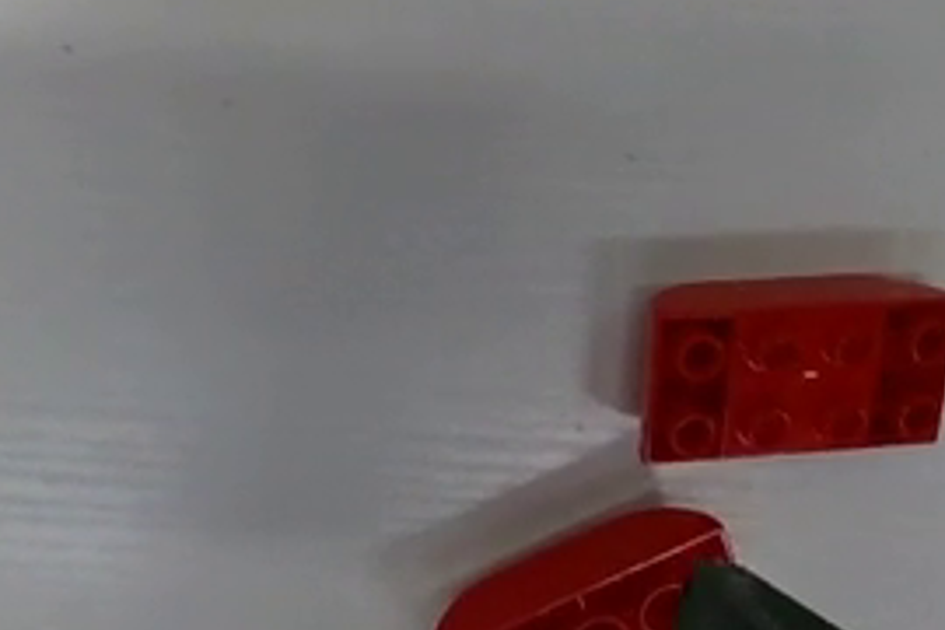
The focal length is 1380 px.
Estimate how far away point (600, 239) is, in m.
0.271
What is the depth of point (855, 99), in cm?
26.8
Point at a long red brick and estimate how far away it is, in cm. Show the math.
Location: (803, 369)
Edges: (795, 276), (805, 451)
Size in the image = √((805 - 795)² + (451 - 276)²) = 175 px
Physical size ≈ 3.5 cm
Distance from the camera = focal length · physical size / size in the image = 1380 · 3.5 / 175 = 27.6 cm
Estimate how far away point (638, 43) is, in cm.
25.7
